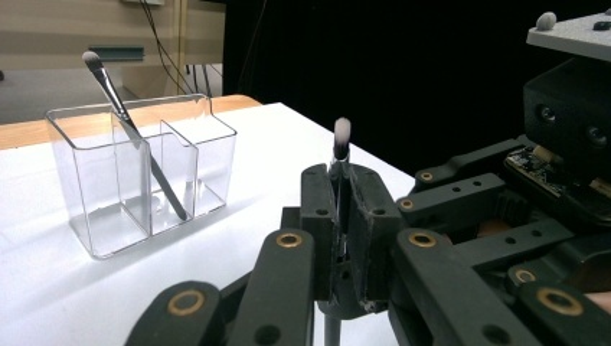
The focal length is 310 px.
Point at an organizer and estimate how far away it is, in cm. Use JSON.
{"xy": [120, 208], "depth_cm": 23.0}
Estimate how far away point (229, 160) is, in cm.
29.5
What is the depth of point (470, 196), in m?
0.135
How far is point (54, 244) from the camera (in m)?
0.242
